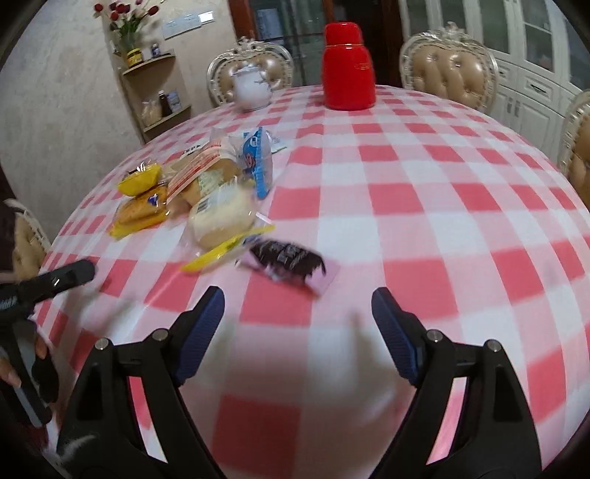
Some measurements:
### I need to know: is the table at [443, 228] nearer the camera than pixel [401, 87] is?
yes

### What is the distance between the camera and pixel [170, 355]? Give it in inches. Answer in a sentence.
Pixel [170, 355] sits 2.5 in from the camera.

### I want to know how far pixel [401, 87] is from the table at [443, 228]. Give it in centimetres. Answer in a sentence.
The Euclidean distance from pixel [401, 87] to the table at [443, 228] measures 221.7 cm.

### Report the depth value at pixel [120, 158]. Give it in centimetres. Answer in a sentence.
The z-distance from the camera to pixel [120, 158] is 86.1 cm.

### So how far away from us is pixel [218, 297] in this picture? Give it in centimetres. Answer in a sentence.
From where the picture was taken, pixel [218, 297] is about 11.1 cm away.

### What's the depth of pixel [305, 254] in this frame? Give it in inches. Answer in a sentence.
The camera is separated from pixel [305, 254] by 6.8 in.

